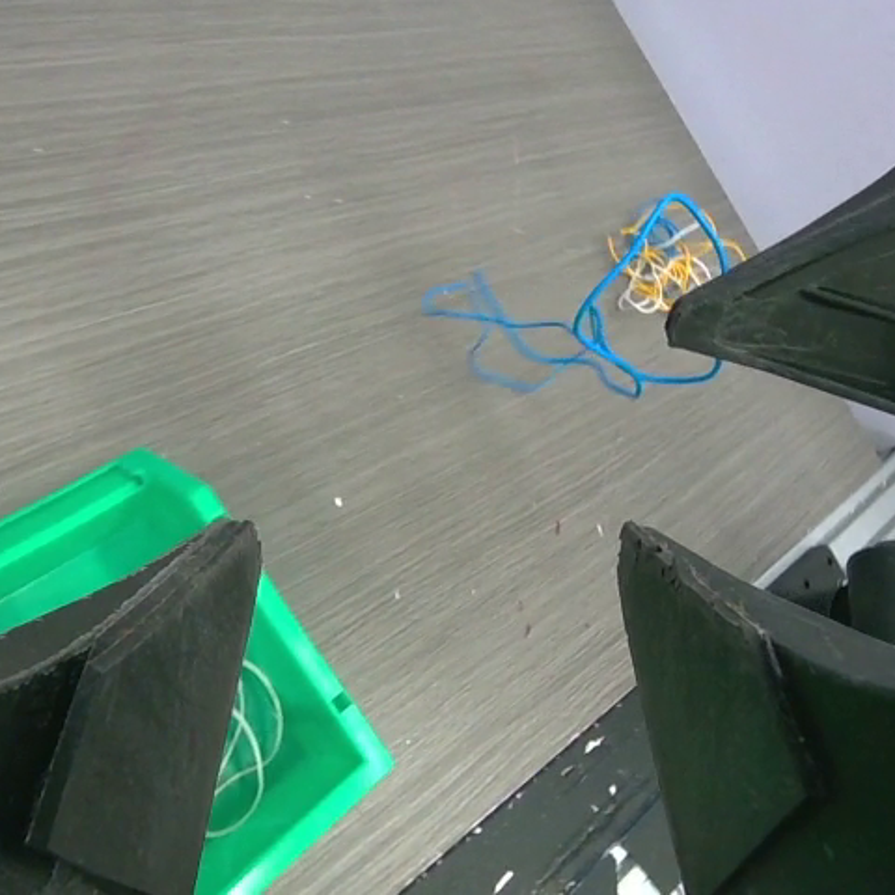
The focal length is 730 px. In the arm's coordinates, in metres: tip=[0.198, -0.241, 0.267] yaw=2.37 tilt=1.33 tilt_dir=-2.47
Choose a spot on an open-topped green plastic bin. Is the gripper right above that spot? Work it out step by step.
Open-topped green plastic bin: at (125, 513)
Going straight down, the gripper lands at: (201, 676)
Error right in the image ≈ -0.048 m
Error up in the image ≈ 0.065 m
Image right, in the arm's axes = (cos(yaw), sin(yaw)) = (cos(2.37), sin(2.37)) = (-0.717, 0.697)
Image up, in the arm's axes = (-sin(yaw), cos(yaw)) = (-0.697, -0.717)
Move = error right * image right + error up * image up = -0.048 * (-0.717, 0.697) + 0.065 * (-0.697, -0.717) = (-0.011, -0.080) m
New position = tip + move = (0.198, -0.241) + (-0.011, -0.080) = (0.187, -0.321) m
Length of the move = sqrt((-0.011)^2 + (-0.080)^2) = 0.081 m
Lined up (within 0.02 m)? 0.081 >= 0.02, so no
